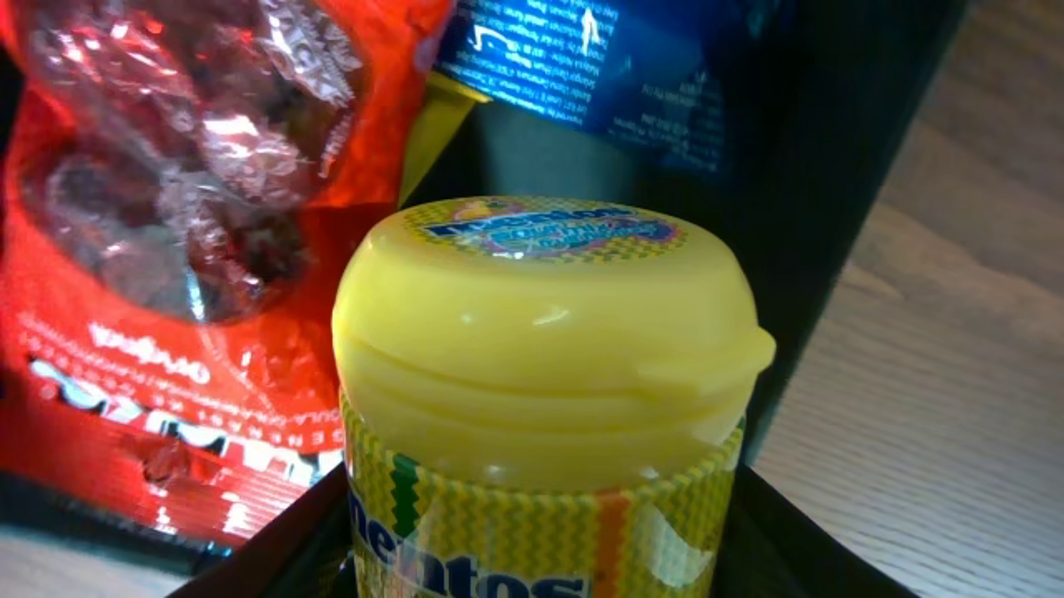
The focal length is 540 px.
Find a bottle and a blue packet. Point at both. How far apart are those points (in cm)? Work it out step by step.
Bottle: at (552, 346), depth ≈ 5.8 cm
Blue packet: at (655, 73), depth ≈ 12.7 cm
Gap in the image plane ≈ 6.4 cm
Depth gap = 12.7 - 5.8 = 6.9 cm
Total distance = √(gap in the image plane² + depth gap²) = √(6.4² + 6.9²) = 9.4 cm
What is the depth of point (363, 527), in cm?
7.0
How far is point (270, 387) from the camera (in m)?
0.123
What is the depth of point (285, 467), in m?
0.133
